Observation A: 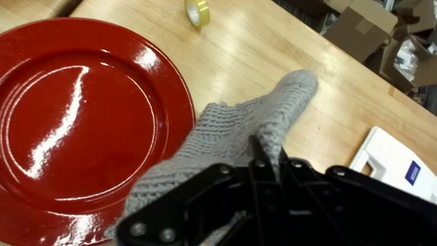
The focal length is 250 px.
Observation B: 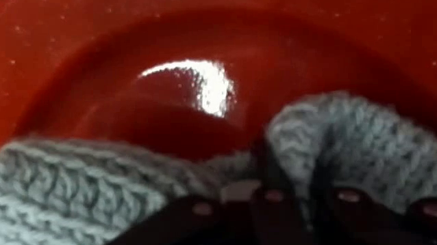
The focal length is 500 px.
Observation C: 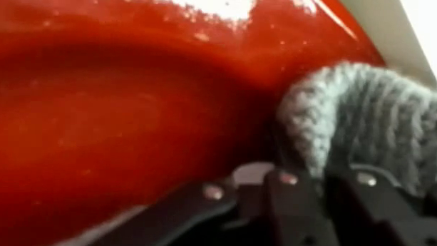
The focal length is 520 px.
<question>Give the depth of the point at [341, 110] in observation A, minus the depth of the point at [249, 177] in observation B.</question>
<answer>10.0 inches</answer>
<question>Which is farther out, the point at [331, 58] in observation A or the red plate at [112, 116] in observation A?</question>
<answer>The point at [331, 58] in observation A</answer>
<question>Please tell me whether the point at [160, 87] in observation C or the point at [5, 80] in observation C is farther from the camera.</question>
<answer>The point at [160, 87] in observation C</answer>
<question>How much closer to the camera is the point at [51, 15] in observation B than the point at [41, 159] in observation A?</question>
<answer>3.9 inches</answer>
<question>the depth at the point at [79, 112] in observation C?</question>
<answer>5.5 inches</answer>
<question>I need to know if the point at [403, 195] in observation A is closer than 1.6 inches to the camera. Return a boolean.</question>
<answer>False</answer>
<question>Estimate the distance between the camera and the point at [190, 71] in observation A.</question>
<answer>13.9 inches</answer>
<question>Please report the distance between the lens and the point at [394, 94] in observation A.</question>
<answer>18.3 inches</answer>
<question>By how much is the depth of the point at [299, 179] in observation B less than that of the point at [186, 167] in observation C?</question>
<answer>0.8 inches</answer>
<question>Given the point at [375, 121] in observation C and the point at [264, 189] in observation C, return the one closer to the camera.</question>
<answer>The point at [264, 189] in observation C</answer>
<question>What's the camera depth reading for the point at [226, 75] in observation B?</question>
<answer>7.1 inches</answer>
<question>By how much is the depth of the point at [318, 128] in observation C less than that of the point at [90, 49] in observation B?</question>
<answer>1.4 inches</answer>
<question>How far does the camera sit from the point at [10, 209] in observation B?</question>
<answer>5.8 inches</answer>
